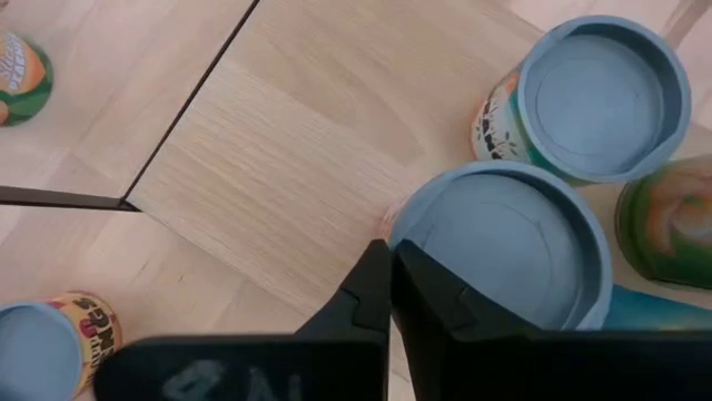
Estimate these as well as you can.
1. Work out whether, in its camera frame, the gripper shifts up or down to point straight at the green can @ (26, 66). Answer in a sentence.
As shown by the wrist cam, the gripper reaches the green can @ (26, 66) in aim by moving up.
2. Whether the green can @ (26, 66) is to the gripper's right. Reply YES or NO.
NO.
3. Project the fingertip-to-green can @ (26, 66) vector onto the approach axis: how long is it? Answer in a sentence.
Moving straight along its axis, the tool tip reaches the level of the green can @ (26, 66) after 135 millimeters.
